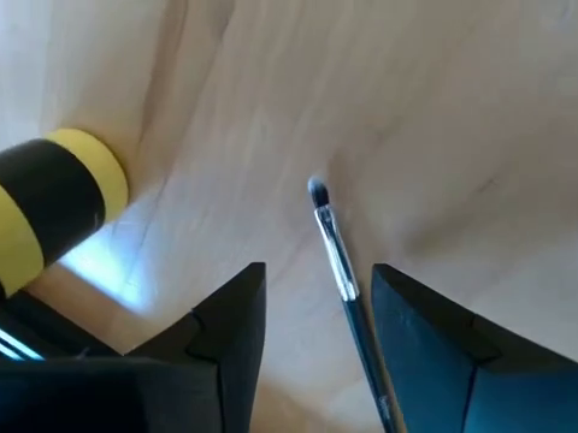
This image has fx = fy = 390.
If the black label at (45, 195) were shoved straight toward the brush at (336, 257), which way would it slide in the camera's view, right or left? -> right
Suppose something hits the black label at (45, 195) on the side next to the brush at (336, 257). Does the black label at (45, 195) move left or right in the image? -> left
